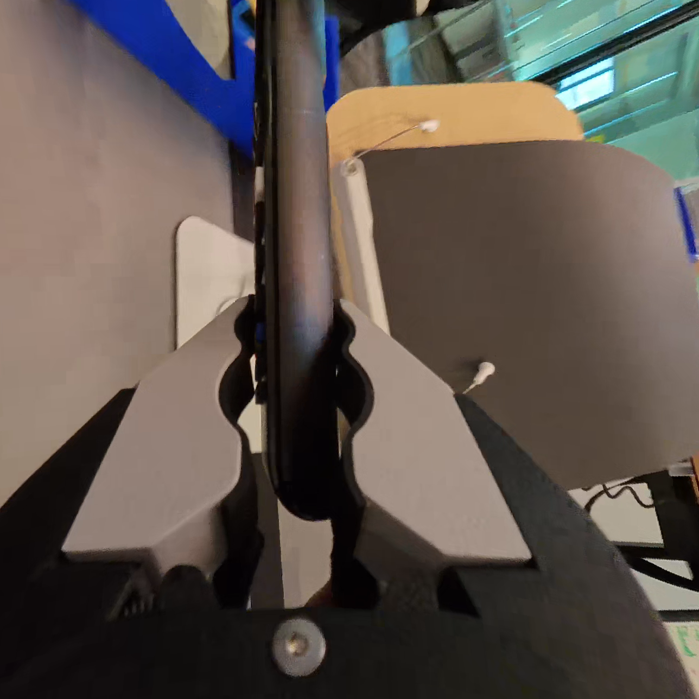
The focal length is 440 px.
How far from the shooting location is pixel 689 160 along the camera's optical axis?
15.351ft

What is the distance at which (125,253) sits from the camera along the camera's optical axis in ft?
1.111

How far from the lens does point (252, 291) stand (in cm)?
46.7

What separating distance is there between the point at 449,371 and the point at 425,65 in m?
5.207

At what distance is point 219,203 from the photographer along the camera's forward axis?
1.493 ft

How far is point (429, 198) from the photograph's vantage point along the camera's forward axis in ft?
1.167

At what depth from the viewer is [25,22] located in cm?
29.4

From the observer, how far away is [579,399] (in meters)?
0.380

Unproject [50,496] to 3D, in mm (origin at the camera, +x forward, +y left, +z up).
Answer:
(65, 49, -24)

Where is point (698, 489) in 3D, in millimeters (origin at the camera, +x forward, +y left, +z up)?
(1309, -916, -370)

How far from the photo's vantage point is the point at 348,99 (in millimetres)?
351

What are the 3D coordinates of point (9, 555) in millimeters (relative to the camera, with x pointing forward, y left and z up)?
(57, 49, -29)

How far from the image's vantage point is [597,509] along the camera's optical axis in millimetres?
3725

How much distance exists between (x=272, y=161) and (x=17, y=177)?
0.884 ft
